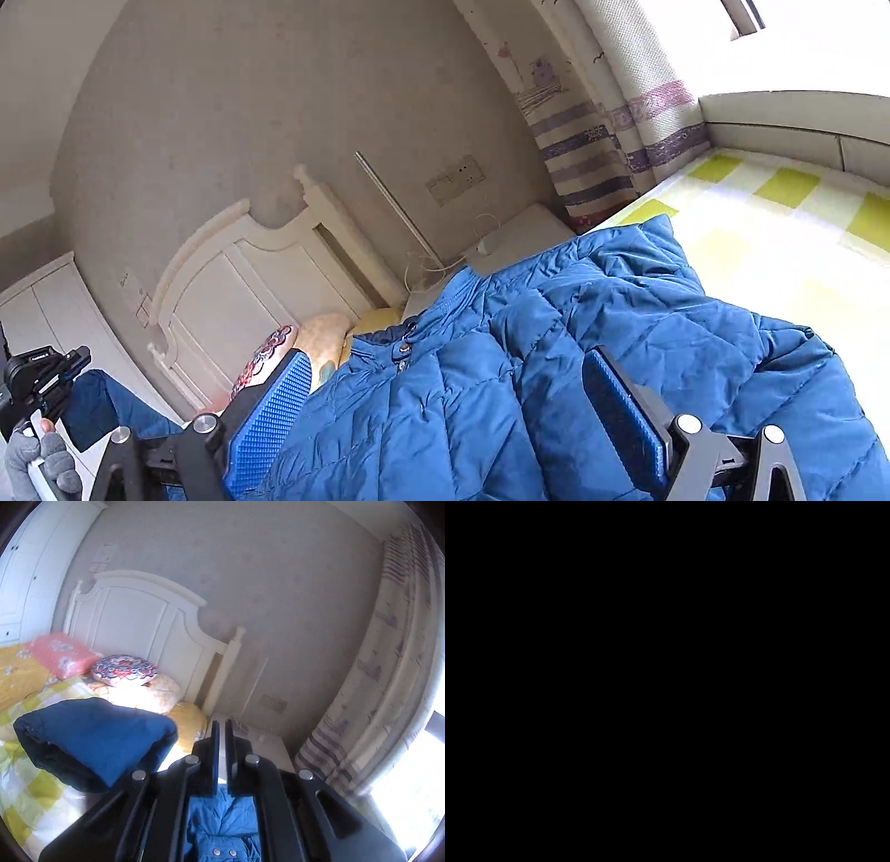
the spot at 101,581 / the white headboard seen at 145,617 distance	23 inches
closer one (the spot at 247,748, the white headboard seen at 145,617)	the spot at 247,748
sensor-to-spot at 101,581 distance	36 inches
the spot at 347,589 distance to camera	32 inches
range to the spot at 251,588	36 inches
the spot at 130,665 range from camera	31 inches
